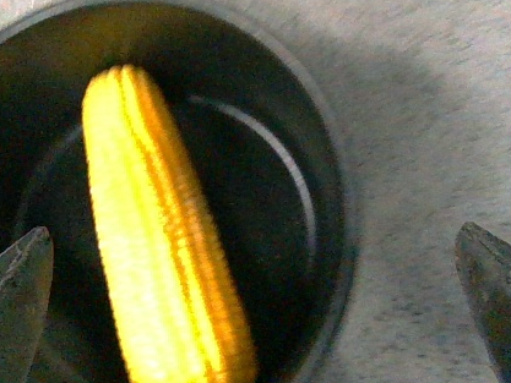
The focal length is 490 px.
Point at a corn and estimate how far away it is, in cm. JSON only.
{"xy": [183, 332], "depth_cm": 17.5}
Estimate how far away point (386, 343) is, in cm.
21.1
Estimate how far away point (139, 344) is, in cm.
17.8
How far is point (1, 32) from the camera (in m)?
0.20
